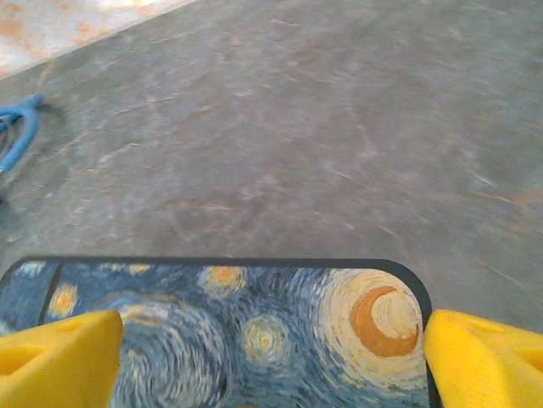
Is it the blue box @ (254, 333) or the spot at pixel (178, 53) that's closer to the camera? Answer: the blue box @ (254, 333)
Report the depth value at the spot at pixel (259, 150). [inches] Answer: 8.9 in
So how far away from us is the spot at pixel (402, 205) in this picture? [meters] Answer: 0.183 m
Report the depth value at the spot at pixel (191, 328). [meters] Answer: 0.118 m
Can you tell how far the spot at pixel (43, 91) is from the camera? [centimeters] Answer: 33.1 cm
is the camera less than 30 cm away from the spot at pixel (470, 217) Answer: yes
